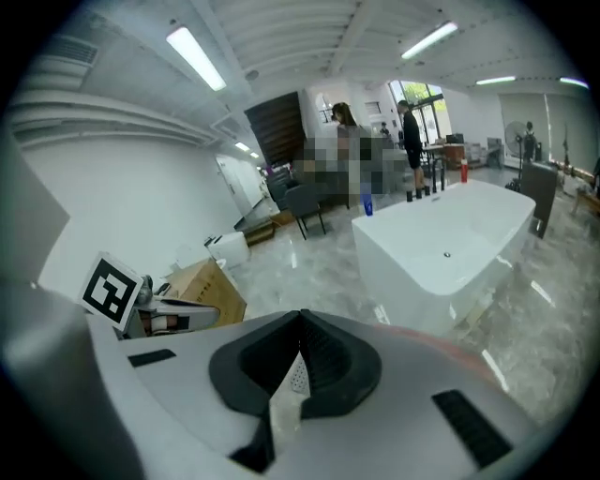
1. Please tell me the depth of point (394, 239) as seen from the camera. No need to be exact.
0.6 m.
2. Point (260, 245) is less than 4 m from camera, true? True or false?
True.
3. Compare the depth of point (327, 228) and point (299, 131); which is closer to the camera?
Point (327, 228).
4. Which is nearer to us in this shot, point (264, 243) or point (405, 267)?
Point (405, 267).
5. Taking depth into account, what's the distance between point (405, 267) and point (216, 272)? No need to be exact.
1.3 m.
6. Find the distance between point (216, 272) and the camera. No need to be exact.
1.1 m.
